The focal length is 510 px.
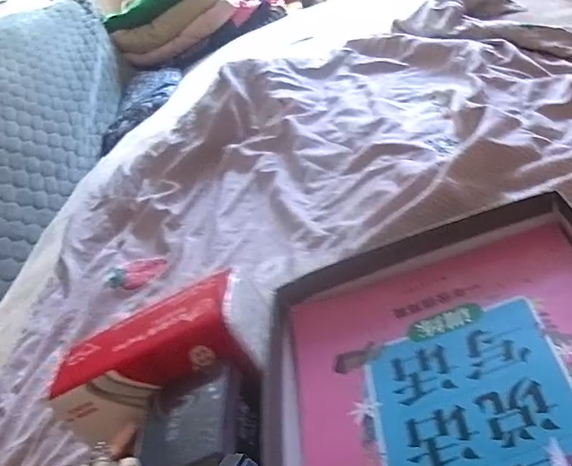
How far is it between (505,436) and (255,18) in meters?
1.92

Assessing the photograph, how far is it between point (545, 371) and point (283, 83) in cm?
67.8

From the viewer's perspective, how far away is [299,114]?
0.72 metres

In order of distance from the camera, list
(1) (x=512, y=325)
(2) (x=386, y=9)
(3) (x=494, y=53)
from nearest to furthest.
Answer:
(1) (x=512, y=325)
(3) (x=494, y=53)
(2) (x=386, y=9)

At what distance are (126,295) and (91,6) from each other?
5.417 feet

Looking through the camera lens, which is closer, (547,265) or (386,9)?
(547,265)

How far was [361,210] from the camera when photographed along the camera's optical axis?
47.5 centimetres

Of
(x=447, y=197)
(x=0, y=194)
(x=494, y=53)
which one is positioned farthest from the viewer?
(x=0, y=194)

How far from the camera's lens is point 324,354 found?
0.34 metres

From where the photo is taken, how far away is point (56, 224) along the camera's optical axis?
103.0 cm

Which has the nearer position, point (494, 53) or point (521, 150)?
point (521, 150)

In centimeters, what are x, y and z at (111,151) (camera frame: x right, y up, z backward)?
(-48.2, 23.1, -132.1)

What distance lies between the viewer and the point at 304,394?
1.051ft

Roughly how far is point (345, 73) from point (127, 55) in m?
1.32

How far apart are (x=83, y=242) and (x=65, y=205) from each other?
0.44 meters

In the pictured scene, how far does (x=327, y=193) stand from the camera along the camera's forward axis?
546 millimetres

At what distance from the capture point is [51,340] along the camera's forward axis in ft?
1.95

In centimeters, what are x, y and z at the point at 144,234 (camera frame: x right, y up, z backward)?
(-19.5, 0.3, -67.7)

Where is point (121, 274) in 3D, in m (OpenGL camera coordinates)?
(-0.211, -0.044, -0.620)

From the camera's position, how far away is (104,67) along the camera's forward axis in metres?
1.66

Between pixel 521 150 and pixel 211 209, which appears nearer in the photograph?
pixel 521 150

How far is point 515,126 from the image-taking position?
0.47 m

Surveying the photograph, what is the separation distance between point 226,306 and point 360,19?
107.4 cm
